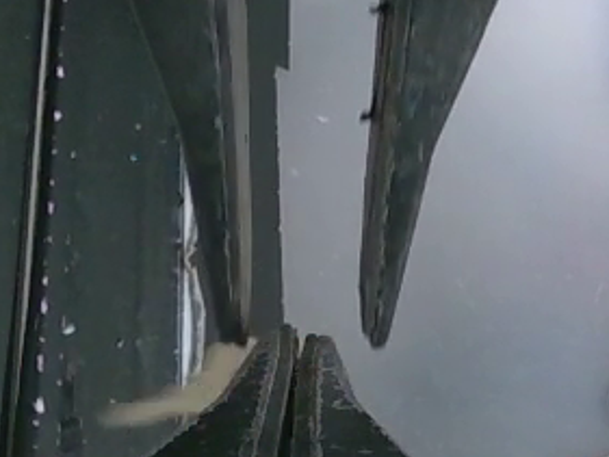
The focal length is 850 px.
the spot at pixel 163,377 depth value: 14.1 inches
the spot at pixel 423,46 z distance from camera: 5.1 inches
the spot at pixel 436,44 depth value: 5.1 inches
the spot at pixel 16,226 observed depth: 13.5 inches
the spot at pixel 170,7 z distance from camera: 5.0 inches
distance camera to the spot at pixel 536,226: 22.1 inches
